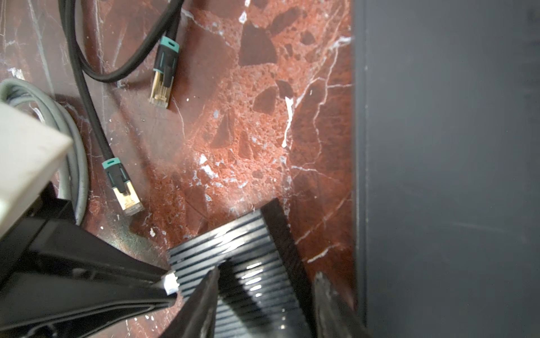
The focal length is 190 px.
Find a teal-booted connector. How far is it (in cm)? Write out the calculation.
Location: (121, 182)
Edges: (109, 159), (135, 213)
Span in the image = √((135 − 109)² + (213 − 159)²) = 60 px
Real span ≈ 4.4 cm
Distance from the camera = focal length × real span / span in the image = 190 × 4.4 / 60 = 13.9 cm
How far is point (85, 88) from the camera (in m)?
0.16
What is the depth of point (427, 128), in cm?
6.7
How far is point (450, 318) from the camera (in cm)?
6.5
